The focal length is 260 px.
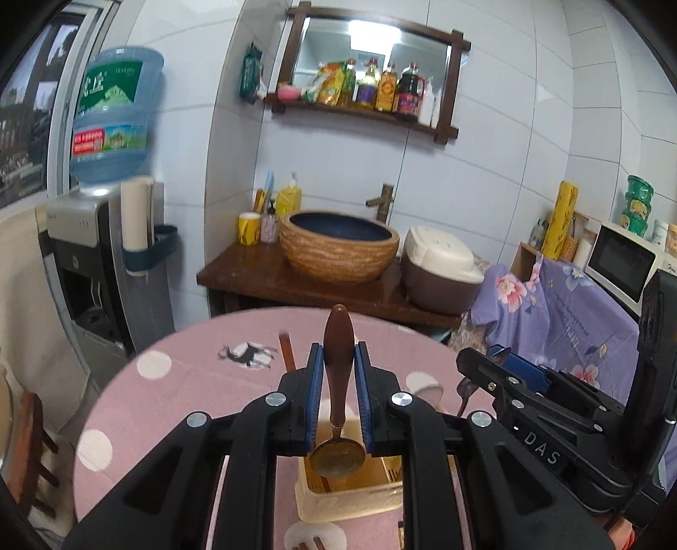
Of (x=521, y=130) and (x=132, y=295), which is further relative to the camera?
(x=521, y=130)

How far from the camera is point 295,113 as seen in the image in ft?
2.830

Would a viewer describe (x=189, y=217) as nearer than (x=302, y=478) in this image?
No

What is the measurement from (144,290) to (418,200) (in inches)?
41.72

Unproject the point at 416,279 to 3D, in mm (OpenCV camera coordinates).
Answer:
(207, -11, 669)

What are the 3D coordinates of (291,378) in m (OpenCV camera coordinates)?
(-0.018, 0.036, 0.092)

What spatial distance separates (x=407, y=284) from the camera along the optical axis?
0.709 m

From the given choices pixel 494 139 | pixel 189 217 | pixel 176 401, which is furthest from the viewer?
pixel 494 139

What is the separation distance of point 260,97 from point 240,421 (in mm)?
873

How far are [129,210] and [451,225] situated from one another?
3.782 feet

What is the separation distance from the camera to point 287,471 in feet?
0.868

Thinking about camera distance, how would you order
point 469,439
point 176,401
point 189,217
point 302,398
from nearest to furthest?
point 469,439
point 302,398
point 176,401
point 189,217

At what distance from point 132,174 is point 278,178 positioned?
0.595 meters

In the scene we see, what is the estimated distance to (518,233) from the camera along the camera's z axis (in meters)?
1.034

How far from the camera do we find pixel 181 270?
0.739m

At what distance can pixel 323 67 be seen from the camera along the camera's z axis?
2.387 ft

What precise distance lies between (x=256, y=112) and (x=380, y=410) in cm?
104.1

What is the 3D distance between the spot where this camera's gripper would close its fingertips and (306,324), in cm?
43.8

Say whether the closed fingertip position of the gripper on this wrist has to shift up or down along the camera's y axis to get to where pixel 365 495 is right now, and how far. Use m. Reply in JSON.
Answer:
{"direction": "down", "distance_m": 0.127}

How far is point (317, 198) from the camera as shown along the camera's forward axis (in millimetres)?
1019

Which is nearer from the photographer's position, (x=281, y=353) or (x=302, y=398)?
(x=302, y=398)

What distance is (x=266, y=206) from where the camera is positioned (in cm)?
98.1

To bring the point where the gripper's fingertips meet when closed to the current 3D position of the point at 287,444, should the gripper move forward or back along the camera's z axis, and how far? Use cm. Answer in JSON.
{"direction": "back", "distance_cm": 6.6}

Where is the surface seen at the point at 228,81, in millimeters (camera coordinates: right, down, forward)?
(-316, -579, 520)

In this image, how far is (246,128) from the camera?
0.762 meters

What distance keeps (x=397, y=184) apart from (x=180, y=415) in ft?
3.372

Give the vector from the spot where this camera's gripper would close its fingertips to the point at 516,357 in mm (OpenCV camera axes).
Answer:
(131, 19, 22)
